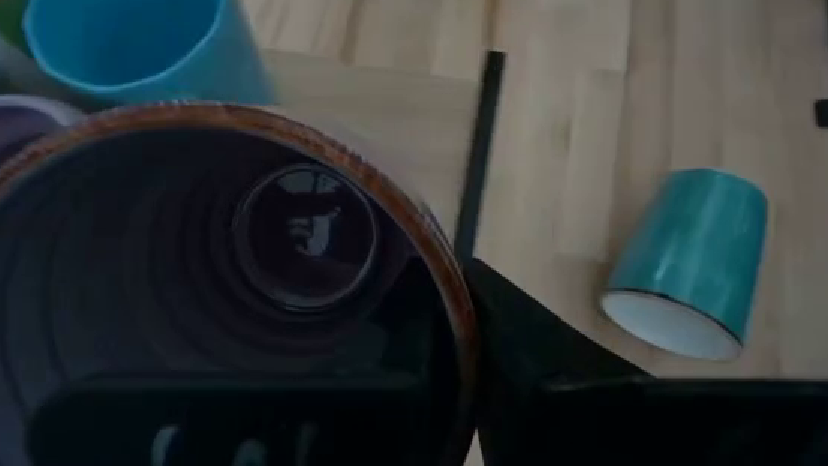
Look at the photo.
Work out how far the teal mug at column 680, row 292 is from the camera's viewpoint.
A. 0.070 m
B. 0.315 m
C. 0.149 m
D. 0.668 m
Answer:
B.
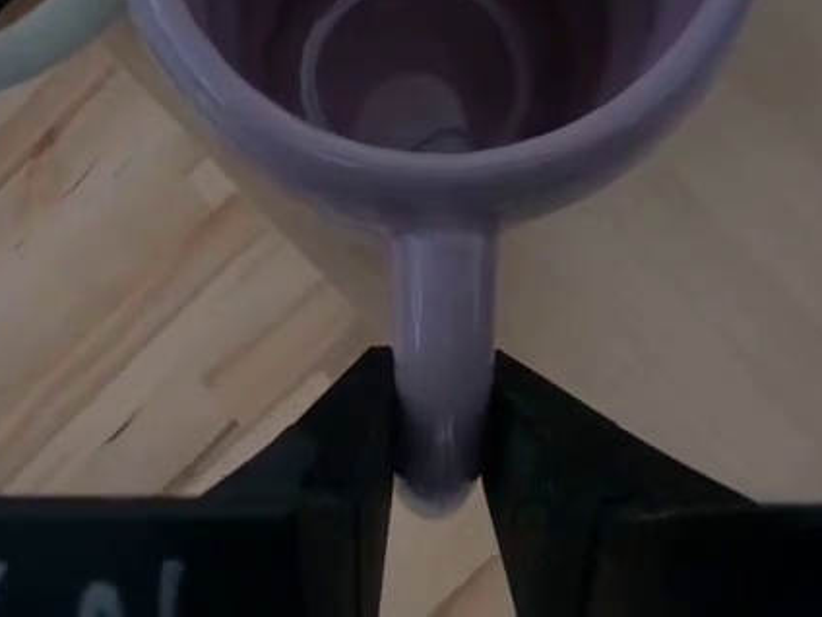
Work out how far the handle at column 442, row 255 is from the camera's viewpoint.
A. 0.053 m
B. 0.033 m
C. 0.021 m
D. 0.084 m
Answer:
D.
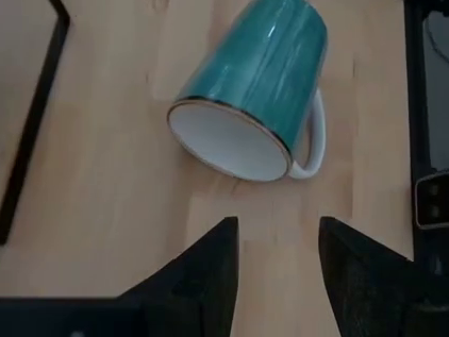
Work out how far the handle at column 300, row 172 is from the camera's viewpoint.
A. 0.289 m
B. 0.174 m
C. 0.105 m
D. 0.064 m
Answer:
A.
